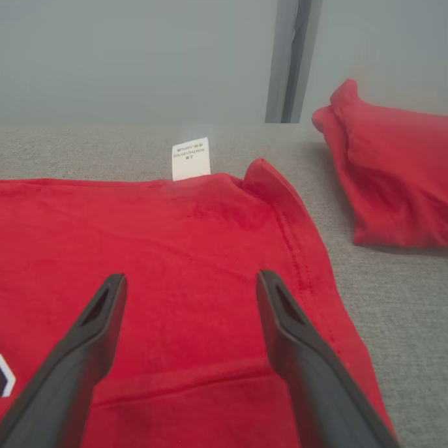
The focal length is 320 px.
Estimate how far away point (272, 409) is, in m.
0.110
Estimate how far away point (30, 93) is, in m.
0.631
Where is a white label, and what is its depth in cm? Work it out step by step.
Location: (191, 152)
Edges: (172, 162), (208, 155)
Size in the image = √((208 - 172)² + (162 - 155)²) = 37 px
Real size ≈ 2.5 cm
Depth = focal length · real size / size in the image = 320 · 2.5 / 37 = 21.6 cm
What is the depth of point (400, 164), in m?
0.177
